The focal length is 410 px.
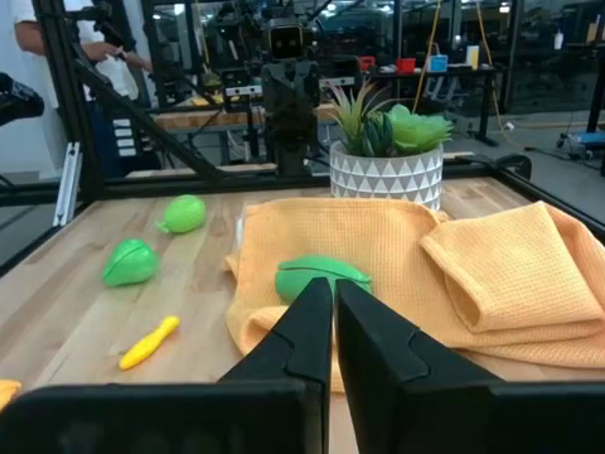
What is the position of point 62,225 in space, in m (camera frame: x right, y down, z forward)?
(-0.377, -0.003, 0.640)

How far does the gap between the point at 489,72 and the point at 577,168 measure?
1.07 metres

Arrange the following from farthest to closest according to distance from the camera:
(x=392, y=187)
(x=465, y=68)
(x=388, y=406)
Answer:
(x=465, y=68), (x=392, y=187), (x=388, y=406)

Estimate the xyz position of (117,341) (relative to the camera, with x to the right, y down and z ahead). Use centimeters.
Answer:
(-16.8, 10.3, 37.1)

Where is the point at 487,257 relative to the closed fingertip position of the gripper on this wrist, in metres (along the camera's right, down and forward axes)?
(0.141, 0.007, 0.226)

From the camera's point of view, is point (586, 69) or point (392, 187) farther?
point (586, 69)

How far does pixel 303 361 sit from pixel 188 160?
2.349 ft

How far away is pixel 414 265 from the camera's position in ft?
1.23

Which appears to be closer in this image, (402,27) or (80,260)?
(80,260)

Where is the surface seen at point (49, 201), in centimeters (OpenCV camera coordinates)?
(-45.9, -4.7, 73.9)

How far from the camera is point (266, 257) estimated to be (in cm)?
42.9

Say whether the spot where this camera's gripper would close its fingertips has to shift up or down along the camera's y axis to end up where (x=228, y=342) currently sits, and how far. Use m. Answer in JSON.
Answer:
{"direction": "down", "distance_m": 0.084}

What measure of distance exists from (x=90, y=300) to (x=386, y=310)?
43.2cm

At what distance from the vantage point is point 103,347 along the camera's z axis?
364 millimetres

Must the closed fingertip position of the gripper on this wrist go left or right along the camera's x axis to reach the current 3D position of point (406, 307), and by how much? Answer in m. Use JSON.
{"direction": "right", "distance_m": 0.078}

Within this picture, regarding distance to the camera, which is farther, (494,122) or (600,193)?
(494,122)

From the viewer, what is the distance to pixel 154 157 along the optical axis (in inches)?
67.29

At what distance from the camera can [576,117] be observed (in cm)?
409.6

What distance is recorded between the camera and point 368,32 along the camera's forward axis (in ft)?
12.01

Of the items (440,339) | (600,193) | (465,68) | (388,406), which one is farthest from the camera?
(465,68)

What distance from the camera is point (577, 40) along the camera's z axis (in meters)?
3.56

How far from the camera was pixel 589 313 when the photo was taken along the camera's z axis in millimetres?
315

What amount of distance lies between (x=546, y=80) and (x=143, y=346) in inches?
184.24

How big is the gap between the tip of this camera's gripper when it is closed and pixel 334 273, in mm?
254

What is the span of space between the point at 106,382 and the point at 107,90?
0.53m

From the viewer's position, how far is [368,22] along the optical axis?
3.63m

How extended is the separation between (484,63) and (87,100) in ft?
12.20
